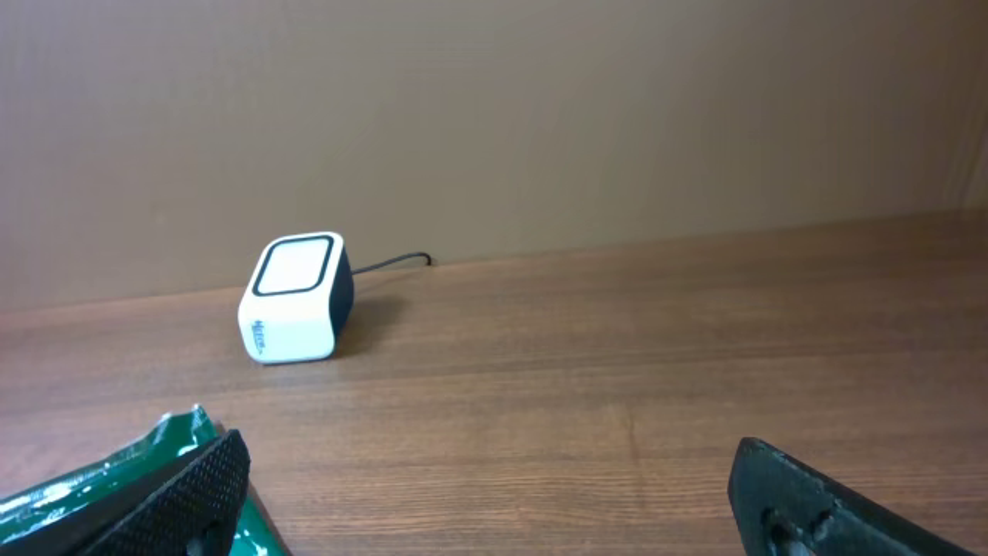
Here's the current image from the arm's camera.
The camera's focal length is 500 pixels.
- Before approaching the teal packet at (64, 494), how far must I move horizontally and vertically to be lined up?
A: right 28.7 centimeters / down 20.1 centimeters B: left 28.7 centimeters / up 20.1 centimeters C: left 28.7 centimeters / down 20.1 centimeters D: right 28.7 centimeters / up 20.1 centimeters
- C
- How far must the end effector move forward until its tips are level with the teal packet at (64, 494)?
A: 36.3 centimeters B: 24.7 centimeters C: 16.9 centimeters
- C
